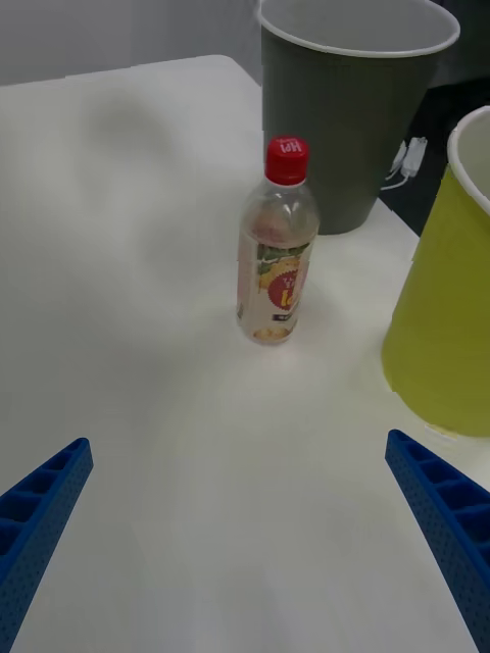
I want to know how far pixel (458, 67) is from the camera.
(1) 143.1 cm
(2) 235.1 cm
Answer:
(2)
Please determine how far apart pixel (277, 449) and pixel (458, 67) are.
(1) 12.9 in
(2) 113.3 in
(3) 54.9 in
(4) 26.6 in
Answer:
(2)
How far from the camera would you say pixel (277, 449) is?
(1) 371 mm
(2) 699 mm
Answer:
(1)
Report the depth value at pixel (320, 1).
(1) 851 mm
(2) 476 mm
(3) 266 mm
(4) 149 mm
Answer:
(2)
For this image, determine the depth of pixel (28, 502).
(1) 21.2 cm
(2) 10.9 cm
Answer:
(2)
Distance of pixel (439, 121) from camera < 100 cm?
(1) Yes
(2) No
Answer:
(2)
